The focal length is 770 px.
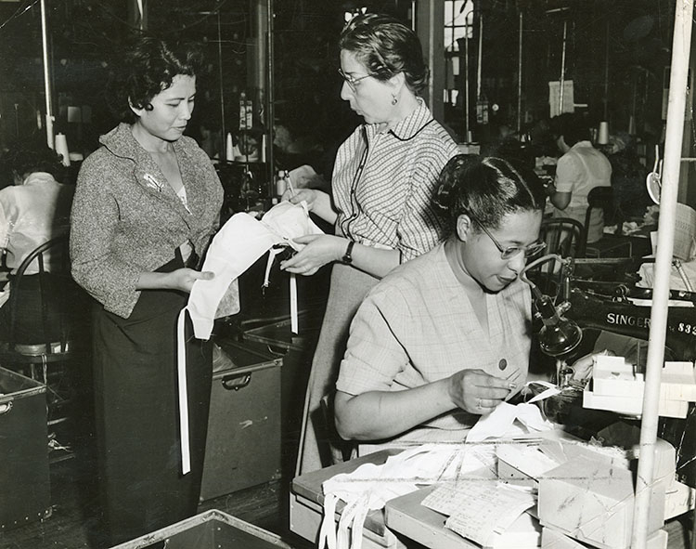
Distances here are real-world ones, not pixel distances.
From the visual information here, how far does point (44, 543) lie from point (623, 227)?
4364mm

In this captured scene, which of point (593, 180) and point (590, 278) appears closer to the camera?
point (590, 278)

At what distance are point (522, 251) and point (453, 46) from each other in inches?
213

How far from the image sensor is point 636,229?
5562 mm

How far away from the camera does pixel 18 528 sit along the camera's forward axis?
9.98ft

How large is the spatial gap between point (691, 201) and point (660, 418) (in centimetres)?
72

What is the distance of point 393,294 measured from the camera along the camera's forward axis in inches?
70.4

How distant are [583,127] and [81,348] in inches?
197

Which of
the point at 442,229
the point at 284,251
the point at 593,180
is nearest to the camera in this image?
the point at 442,229

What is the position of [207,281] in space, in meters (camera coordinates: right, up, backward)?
(-0.44, -0.02, -2.45)

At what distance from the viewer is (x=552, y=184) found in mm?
6191

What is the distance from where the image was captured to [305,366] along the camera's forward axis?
3570 mm

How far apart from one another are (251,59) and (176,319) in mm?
4136

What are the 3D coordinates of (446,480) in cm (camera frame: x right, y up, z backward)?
(19, -39, -145)

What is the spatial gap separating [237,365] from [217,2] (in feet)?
12.6

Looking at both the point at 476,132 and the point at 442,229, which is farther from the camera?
the point at 476,132

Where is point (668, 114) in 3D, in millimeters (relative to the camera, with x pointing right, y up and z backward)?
(417, 208, -1007)

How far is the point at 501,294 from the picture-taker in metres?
1.99

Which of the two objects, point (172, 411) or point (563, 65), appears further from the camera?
point (563, 65)

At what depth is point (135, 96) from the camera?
247 centimetres

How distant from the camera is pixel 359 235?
2.45 meters

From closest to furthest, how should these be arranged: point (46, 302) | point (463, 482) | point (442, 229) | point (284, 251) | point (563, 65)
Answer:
point (463, 482) < point (442, 229) < point (284, 251) < point (46, 302) < point (563, 65)

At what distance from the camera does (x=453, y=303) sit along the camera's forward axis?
6.05ft
